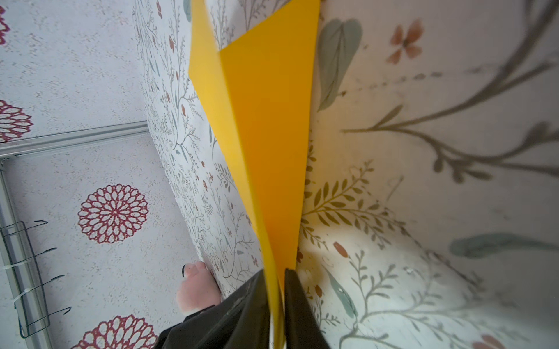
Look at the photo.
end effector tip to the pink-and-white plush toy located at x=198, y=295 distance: 17.1 in
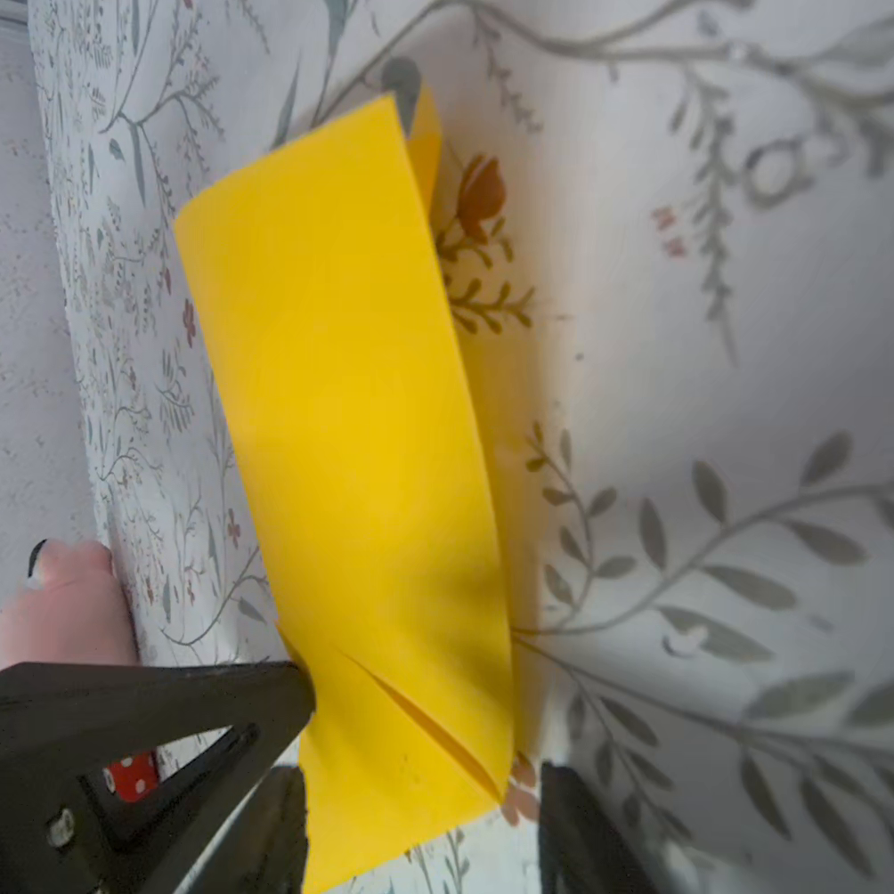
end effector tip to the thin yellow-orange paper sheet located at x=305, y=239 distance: 3.6 in
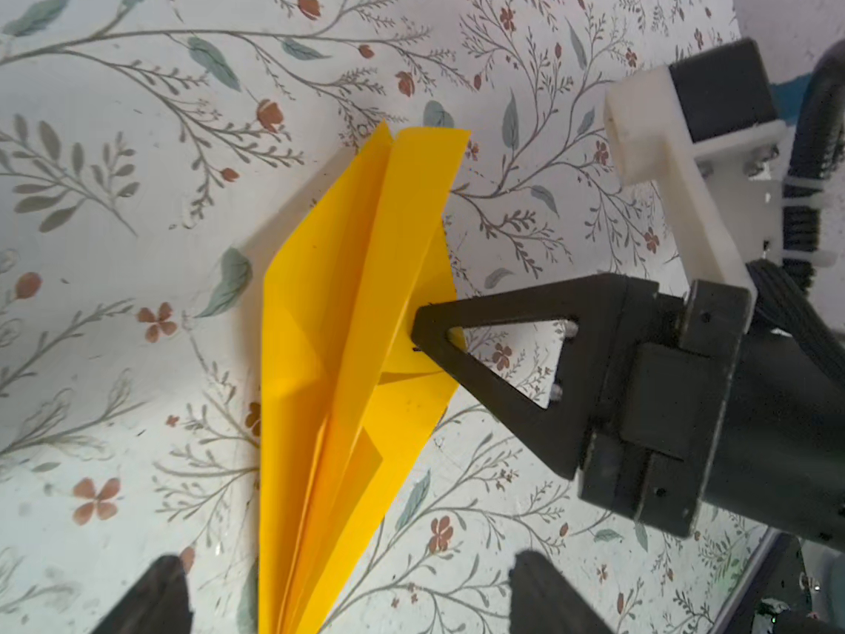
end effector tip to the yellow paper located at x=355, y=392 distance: 3.5 in
